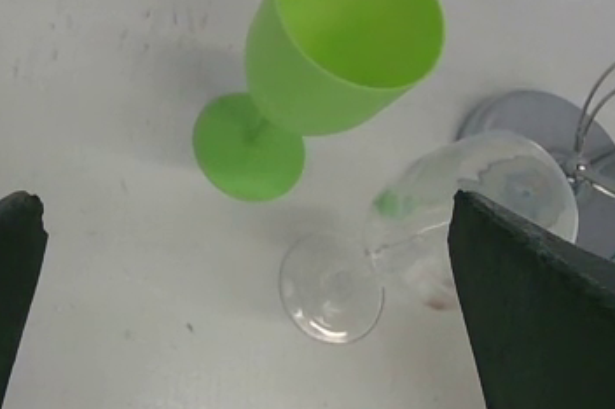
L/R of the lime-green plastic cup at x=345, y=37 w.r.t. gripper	Right.
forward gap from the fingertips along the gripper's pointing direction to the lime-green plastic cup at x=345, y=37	18.8 centimeters.
